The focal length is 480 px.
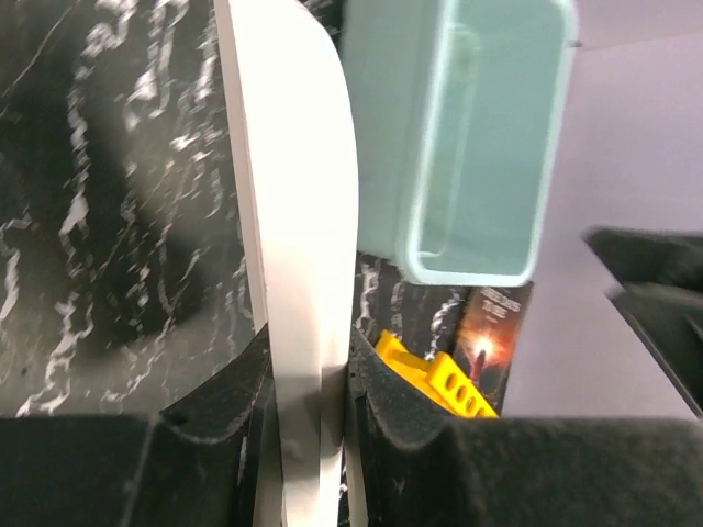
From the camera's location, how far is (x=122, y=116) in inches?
13.41

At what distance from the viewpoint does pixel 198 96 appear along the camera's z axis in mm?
379

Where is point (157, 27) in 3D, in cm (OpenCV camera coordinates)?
(-14.6, -17.8, 34.9)

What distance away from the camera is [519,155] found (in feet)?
1.719

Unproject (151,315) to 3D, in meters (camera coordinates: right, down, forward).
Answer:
(-0.165, 0.043, 0.379)

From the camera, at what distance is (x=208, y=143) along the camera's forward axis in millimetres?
392

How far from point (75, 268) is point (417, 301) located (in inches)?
16.34

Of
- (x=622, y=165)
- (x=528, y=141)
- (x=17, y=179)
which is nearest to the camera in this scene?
(x=17, y=179)

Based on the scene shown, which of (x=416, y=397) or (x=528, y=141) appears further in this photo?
(x=528, y=141)

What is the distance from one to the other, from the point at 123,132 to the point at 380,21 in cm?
24.1

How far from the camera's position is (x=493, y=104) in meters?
0.544

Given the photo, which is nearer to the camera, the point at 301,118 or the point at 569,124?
the point at 301,118

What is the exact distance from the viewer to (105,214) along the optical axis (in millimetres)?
343

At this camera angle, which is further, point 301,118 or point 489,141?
point 489,141

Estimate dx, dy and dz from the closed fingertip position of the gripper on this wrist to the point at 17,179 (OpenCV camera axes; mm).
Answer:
(-211, -75, 152)

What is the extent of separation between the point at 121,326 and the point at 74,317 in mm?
36

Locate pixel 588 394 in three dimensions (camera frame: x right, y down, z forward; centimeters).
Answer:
(38.0, 21.2, 78.2)

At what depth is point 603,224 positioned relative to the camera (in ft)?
2.594

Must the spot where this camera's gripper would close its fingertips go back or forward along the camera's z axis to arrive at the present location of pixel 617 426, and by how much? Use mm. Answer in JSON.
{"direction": "back", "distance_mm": 115}

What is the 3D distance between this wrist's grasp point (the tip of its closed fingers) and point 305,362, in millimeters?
62

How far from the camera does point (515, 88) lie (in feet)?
1.729

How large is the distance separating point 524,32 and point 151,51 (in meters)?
0.379

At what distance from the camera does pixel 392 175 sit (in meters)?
0.394

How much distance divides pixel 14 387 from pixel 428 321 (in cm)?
48.1

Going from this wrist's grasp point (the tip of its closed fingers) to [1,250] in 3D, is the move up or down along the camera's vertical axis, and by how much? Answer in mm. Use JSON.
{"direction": "up", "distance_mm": 28}

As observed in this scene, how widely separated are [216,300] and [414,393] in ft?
1.181

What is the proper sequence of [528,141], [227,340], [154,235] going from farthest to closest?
[528,141]
[227,340]
[154,235]
